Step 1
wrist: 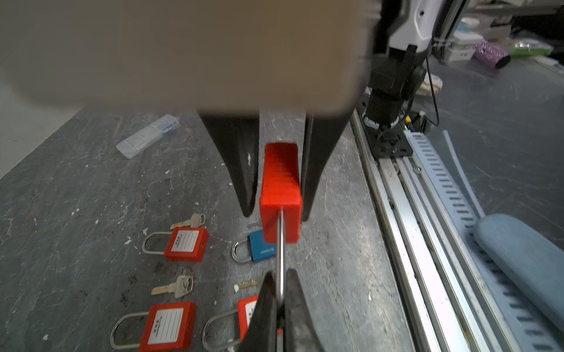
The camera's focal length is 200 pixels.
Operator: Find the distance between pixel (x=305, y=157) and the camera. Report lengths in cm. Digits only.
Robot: 8.9
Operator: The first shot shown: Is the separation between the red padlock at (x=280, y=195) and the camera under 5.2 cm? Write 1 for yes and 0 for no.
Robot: 0
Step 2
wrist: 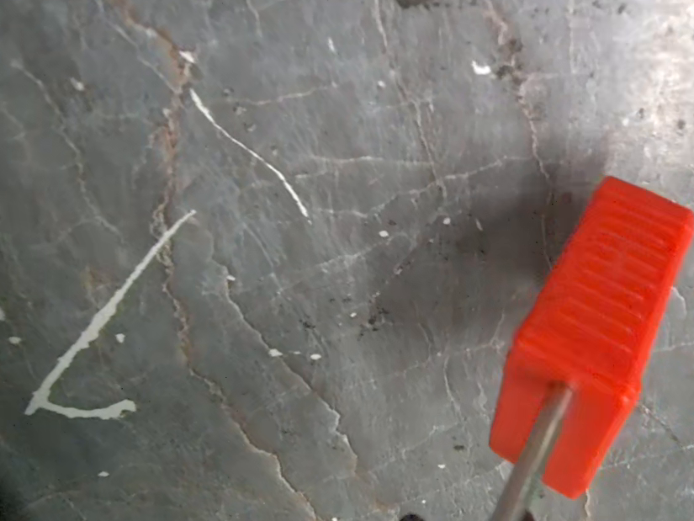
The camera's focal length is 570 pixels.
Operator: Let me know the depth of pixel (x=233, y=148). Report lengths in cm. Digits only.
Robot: 12.3
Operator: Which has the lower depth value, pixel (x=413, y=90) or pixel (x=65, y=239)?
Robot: pixel (x=413, y=90)
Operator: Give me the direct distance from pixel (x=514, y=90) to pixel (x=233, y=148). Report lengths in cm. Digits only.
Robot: 5.9
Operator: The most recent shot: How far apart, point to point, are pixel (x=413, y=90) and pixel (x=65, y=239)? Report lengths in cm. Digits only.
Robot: 8.0
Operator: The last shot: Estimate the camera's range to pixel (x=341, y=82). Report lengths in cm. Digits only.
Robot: 11.5
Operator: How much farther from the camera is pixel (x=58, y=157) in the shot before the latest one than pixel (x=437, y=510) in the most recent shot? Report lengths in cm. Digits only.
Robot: 24.4
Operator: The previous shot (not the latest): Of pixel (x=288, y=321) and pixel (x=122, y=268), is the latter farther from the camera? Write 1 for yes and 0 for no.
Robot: 1
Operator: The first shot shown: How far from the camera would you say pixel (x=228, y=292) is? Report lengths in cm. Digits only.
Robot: 24.5
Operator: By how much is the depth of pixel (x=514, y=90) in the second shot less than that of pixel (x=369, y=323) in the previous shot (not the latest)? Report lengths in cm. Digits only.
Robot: 10.6
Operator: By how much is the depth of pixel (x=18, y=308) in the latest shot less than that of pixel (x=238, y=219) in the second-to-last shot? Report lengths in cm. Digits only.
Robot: 16.0
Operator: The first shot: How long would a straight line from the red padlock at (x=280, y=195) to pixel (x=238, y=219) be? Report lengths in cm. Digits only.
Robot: 23.3
